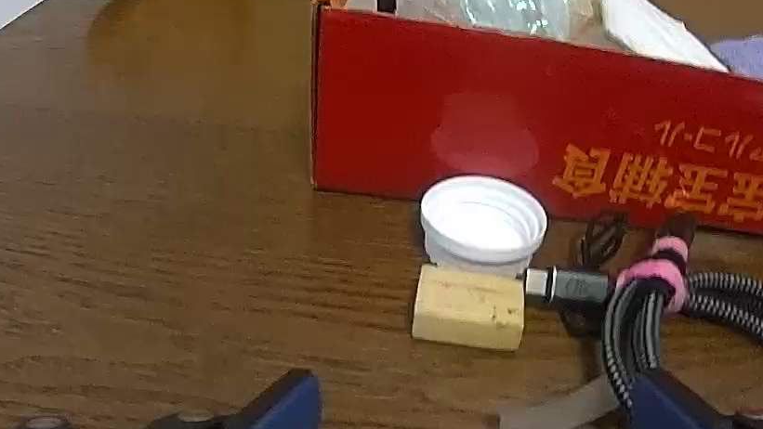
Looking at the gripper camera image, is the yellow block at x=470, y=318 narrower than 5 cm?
Yes

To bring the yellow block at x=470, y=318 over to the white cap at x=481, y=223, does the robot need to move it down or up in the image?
up

